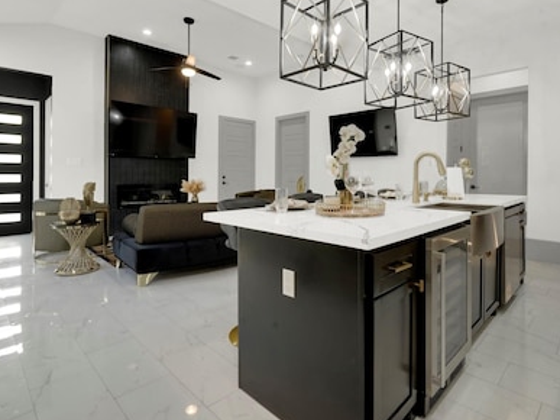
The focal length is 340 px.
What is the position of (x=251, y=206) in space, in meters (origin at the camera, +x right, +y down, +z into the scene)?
(-0.21, -0.05, 2.78)

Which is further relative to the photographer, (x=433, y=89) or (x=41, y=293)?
(x=41, y=293)

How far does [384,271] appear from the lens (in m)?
1.27

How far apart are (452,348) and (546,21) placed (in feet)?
14.0

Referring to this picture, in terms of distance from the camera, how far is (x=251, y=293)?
1.71 metres

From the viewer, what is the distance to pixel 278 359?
1612mm

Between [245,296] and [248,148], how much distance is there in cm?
632

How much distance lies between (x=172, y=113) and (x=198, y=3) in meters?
2.40

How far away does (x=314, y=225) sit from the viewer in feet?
4.62

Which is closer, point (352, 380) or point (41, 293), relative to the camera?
point (352, 380)

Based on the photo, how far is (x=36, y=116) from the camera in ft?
21.0

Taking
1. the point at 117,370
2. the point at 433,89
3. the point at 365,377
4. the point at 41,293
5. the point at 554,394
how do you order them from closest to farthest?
the point at 365,377
the point at 554,394
the point at 117,370
the point at 433,89
the point at 41,293

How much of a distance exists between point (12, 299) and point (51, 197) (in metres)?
2.64

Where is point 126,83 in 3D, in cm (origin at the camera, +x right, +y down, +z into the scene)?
(-254, -217, 574)

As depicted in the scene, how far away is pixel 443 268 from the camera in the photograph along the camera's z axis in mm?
1503

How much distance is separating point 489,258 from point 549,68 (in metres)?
3.15

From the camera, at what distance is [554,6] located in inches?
130

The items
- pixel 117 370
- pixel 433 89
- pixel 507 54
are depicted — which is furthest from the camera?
pixel 507 54

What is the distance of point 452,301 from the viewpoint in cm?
168

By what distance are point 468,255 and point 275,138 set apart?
5.94 meters

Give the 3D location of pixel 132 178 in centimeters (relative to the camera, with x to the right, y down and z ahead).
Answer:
(-248, -58, 600)

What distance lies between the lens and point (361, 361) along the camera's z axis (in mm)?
1257

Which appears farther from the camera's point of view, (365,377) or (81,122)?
(81,122)
